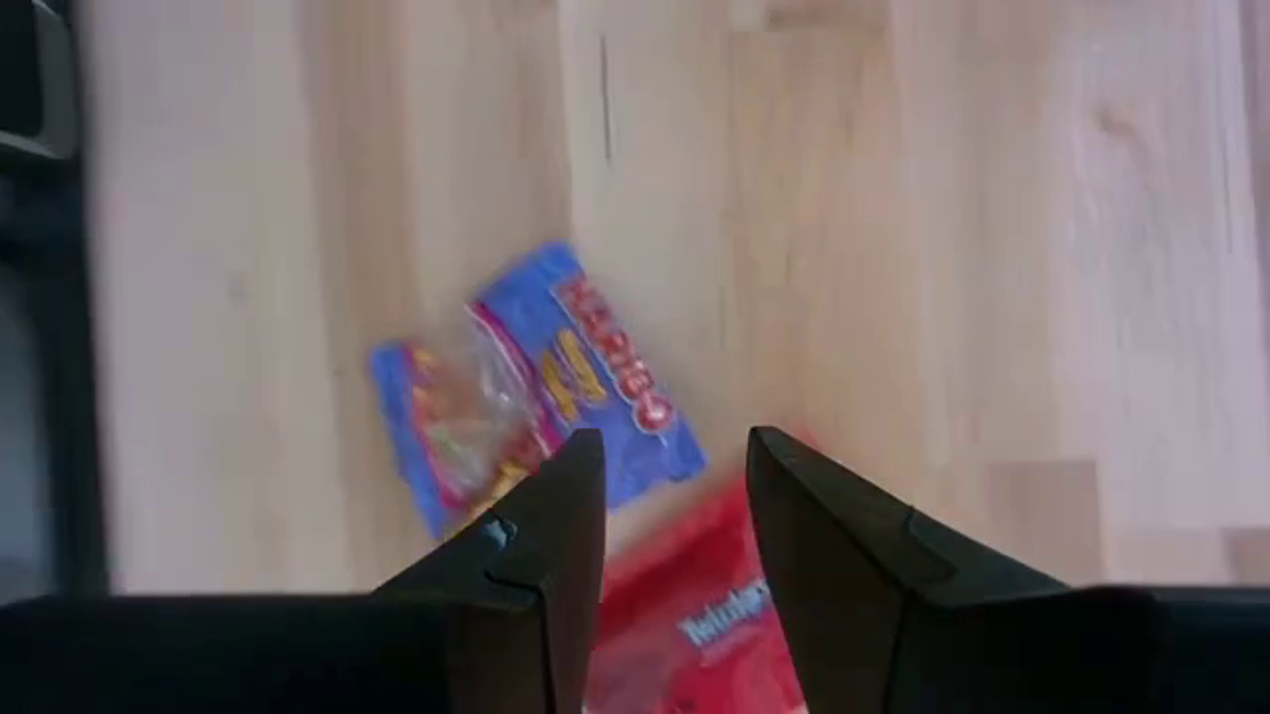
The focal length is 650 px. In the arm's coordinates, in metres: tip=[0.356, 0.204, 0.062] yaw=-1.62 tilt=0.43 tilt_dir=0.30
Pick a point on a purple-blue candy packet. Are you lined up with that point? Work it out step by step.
Purple-blue candy packet: pixel (544, 314)
Where the gripper would land: (707, 429)
Offset right in the image ≈ -0.043 m
Offset up in the image ≈ 0.030 m
Image right, in the arm's axes = (cos(yaw), sin(yaw)) = (cos(-1.62), sin(-1.62)) = (-0.049, -0.999)
Image up, in the arm's axes = (-sin(yaw), cos(yaw)) = (0.999, -0.049)
Move = offset right × image right + offset up × image up = -0.043 × (-0.049, -0.999) + 0.030 × (0.999, -0.049) = (0.032, 0.041) m
Goal = tip + move = (0.356, 0.204) + (0.032, 0.041) = (0.388, 0.245) m
Distance to move = √(0.032² + 0.041²) = 0.052 m
Lined up (within 0.02 m)? 0.052 ≥ 0.02, so no
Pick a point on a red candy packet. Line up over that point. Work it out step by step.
Red candy packet: pixel (689, 657)
Where the gripper would land: (707, 429)
Offset right in the image ≈ -0.004 m
Offset up in the image ≈ -0.059 m
Image right, in the arm's axes = (cos(yaw), sin(yaw)) = (cos(-1.62), sin(-1.62)) = (-0.049, -0.999)
Image up, in the arm's axes = (-sin(yaw), cos(yaw)) = (0.999, -0.049)
Move = offset right × image right + offset up × image up = -0.004 × (-0.049, -0.999) + (-0.059) × (0.999, -0.049) = (-0.059, 0.007) m
Goal = tip + move = (0.356, 0.204) + (-0.059, 0.007) = (0.297, 0.211) m
Distance to move = √((-0.059)² + 0.007²) = 0.059 m
Lined up before moving (within 0.02 m)? 0.059 ≥ 0.02, so no
